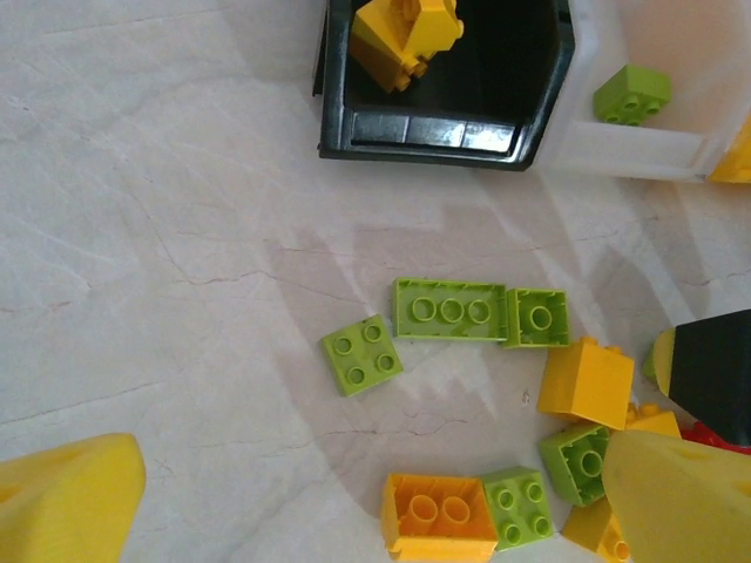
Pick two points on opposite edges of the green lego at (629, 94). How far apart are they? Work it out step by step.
Actual size ≈ 3.5 cm
Edge pixels: (613, 76), (648, 116)
Apparent size = sqrt((648 - 613)^2 + (116 - 76)^2) = 53 px
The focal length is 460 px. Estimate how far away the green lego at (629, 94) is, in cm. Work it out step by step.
Depth = focal length * actual size / apparent size = 460 * 3.5 / 53 = 30.4 cm
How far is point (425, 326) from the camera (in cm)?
24.7
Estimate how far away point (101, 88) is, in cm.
24.8
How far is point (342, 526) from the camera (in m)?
0.23
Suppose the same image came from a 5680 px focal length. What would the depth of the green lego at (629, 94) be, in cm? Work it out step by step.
Depth = focal length * actual size / apparent size = 5680 * 3.5 / 53 = 375.1 cm
